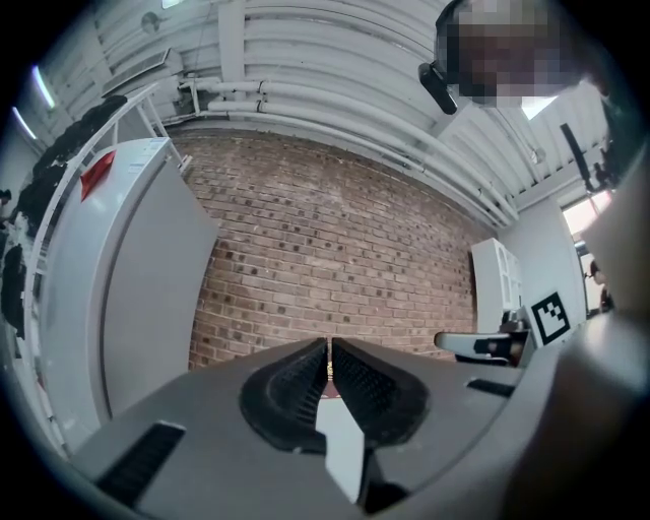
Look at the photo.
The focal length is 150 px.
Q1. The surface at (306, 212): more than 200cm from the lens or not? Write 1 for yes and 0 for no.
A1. 0

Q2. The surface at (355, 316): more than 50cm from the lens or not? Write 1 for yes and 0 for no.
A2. 1

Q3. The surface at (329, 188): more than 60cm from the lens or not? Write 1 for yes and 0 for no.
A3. 1

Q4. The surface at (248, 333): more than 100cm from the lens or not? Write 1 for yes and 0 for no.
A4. 0

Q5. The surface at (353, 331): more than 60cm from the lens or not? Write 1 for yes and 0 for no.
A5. 1

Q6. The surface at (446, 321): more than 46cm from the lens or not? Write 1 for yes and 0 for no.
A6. 1

